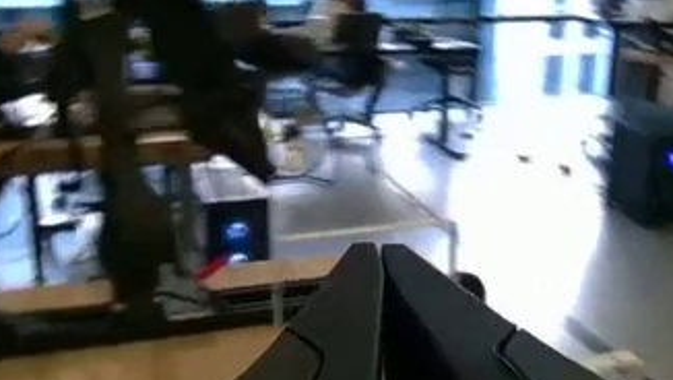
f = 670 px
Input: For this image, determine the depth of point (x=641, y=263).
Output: ~312.7 centimeters
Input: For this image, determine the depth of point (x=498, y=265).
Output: ~310.9 centimeters
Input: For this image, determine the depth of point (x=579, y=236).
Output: ~342.2 centimeters
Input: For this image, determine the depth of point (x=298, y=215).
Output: ~363.9 centimeters
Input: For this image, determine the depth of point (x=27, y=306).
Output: ~83.6 centimeters
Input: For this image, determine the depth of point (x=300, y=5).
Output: ~475.5 centimeters
